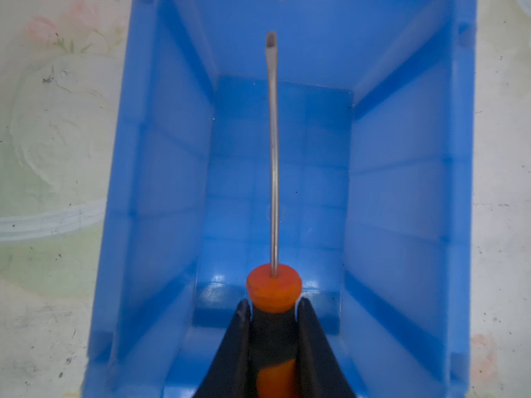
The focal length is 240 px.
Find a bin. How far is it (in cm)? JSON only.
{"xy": [377, 41], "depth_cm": 15.2}
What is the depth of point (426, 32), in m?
0.123
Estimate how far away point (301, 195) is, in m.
0.205
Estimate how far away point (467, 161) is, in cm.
10.4
